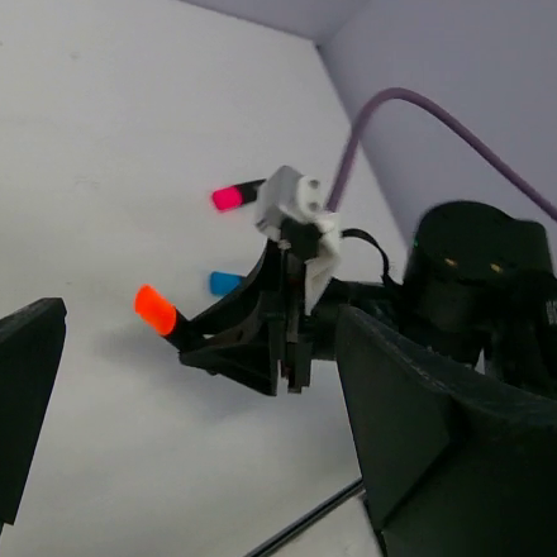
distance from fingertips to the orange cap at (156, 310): 21 cm
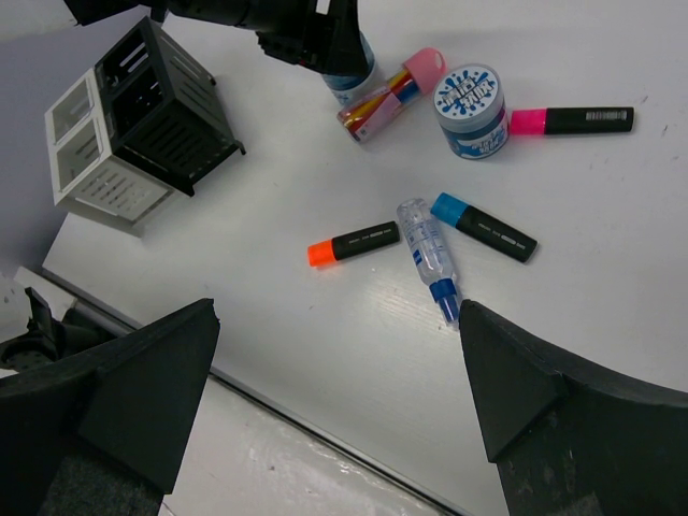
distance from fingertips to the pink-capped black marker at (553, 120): 35 cm
